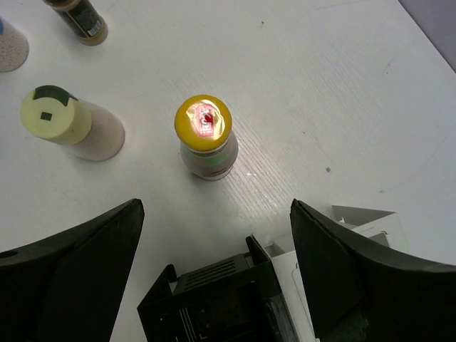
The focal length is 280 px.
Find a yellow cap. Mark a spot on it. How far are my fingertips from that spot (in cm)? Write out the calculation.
Where the fingertips would meet: at (216, 206), depth ≈ 14.9 cm
Yellow cap: at (54, 115), depth ≈ 23.8 cm
Ahead = object depth − fingertip depth = 23.8 − 14.9 = 8.9 cm
Right of the fingertips ≈ -14.3 cm
Down from the fingertips ≈ -6.8 cm
Straight-line distance = √(ahead² + right² + down²) = √(8.9² + (-14.3)² + (-6.8)²) = 18.2 cm
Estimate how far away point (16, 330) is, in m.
0.064
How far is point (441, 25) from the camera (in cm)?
34.6
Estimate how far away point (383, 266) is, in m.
0.064
